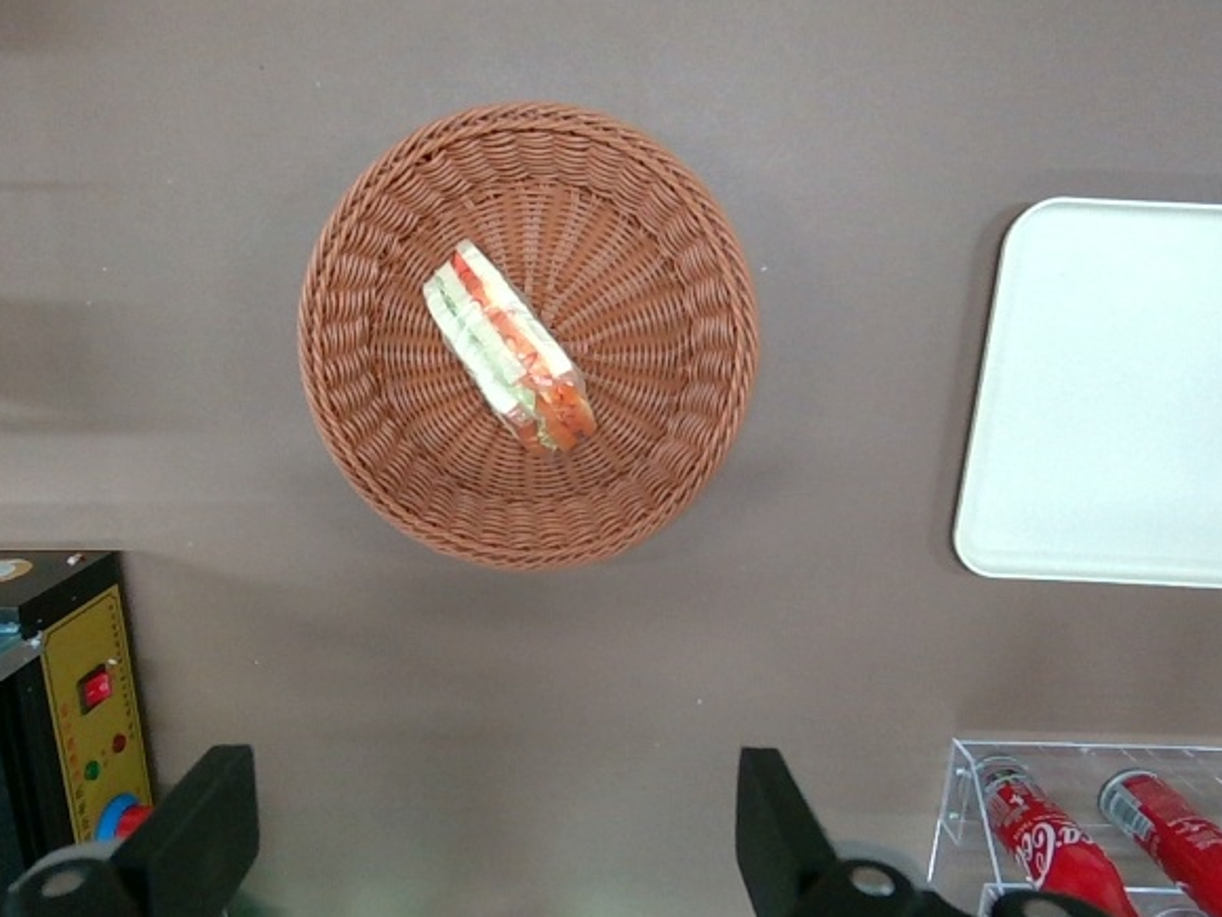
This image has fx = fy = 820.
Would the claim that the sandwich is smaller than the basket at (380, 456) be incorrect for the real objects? no
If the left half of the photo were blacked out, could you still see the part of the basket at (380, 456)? no
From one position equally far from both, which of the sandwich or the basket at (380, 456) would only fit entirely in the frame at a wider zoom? the basket
